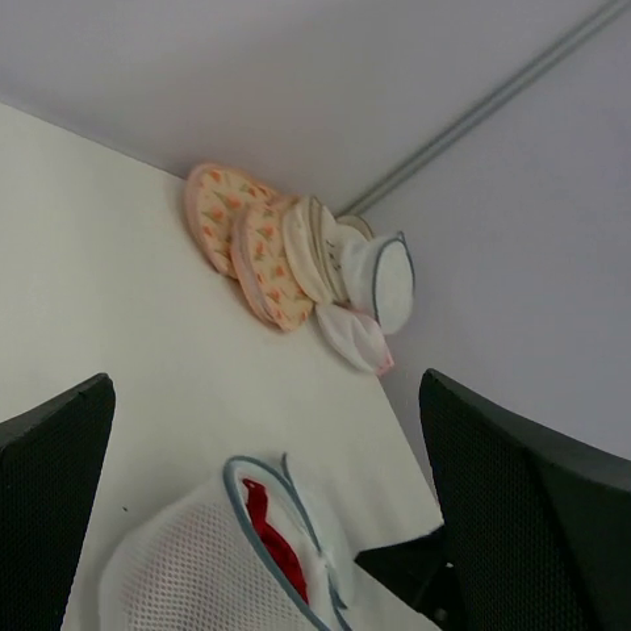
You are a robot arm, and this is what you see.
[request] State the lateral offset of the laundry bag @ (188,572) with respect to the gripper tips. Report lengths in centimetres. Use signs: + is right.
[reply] -4.8
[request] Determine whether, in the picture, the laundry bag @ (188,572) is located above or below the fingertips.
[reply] below
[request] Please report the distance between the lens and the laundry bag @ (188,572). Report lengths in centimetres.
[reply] 32.1
